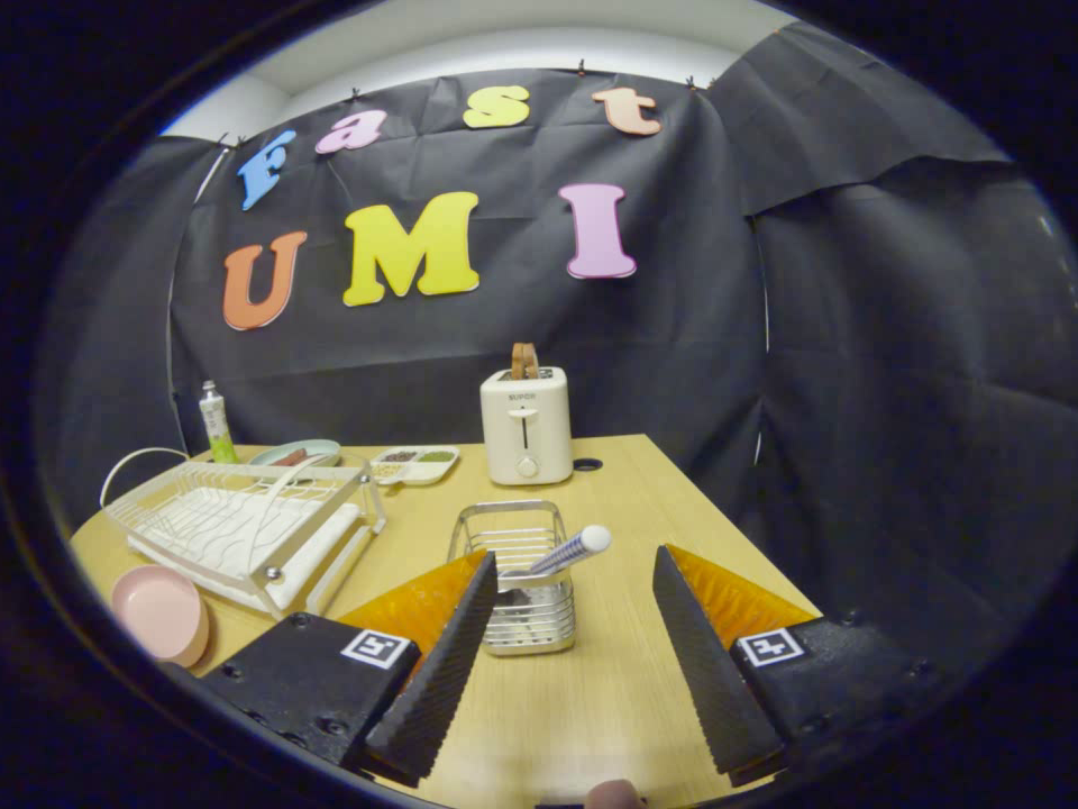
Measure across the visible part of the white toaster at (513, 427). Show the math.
Actual size ~ 12.1 cm
Edges: (482, 430), (569, 423)
Apparent size = sqrt((569 - 482)**2 + (430 - 423)**2) = 87 px
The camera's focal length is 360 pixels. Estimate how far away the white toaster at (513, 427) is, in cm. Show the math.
Depth = focal length * actual size / apparent size = 360 * 12.1 / 87 = 50.1 cm
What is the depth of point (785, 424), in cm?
80.6
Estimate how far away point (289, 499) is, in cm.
38.6
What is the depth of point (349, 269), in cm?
69.3
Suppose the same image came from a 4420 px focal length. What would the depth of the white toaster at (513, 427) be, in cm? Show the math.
Depth = focal length * actual size / apparent size = 4420 * 12.1 / 87 = 614.7 cm
